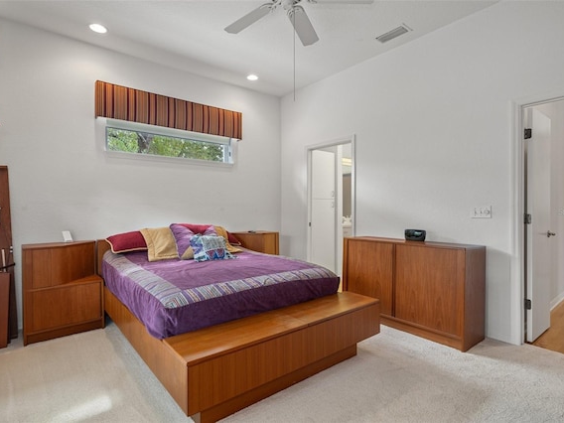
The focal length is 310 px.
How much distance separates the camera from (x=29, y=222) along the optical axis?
3076mm

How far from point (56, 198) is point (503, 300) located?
14.6 ft

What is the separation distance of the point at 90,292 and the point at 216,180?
6.93 ft

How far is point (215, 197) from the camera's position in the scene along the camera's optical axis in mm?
4428

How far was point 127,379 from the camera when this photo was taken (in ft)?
7.04

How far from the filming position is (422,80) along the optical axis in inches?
133

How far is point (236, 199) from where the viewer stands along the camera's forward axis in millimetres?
4656

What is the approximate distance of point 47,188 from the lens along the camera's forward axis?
3.18 metres

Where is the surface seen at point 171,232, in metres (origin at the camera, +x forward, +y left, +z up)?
(3.53, 1.26, -0.24)

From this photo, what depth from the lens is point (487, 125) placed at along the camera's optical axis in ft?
9.55

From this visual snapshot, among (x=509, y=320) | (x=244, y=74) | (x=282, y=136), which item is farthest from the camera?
(x=282, y=136)

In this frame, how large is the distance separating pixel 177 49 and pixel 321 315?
3296 millimetres

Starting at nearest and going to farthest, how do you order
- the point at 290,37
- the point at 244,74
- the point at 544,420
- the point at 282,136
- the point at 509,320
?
the point at 544,420 < the point at 509,320 < the point at 290,37 < the point at 244,74 < the point at 282,136

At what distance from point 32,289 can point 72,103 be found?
196cm

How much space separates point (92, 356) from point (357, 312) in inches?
84.0

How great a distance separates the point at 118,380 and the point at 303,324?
133 centimetres

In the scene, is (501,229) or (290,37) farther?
(290,37)

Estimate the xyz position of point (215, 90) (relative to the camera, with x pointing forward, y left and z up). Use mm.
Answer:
(4443, 943, 1719)

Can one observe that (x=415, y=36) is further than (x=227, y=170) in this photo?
No

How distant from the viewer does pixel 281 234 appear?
515cm

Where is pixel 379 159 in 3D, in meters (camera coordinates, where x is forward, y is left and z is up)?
(3.78, -1.17, 0.63)

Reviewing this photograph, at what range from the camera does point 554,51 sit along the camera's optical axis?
2.54 meters

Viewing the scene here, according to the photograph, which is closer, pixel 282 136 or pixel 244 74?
pixel 244 74
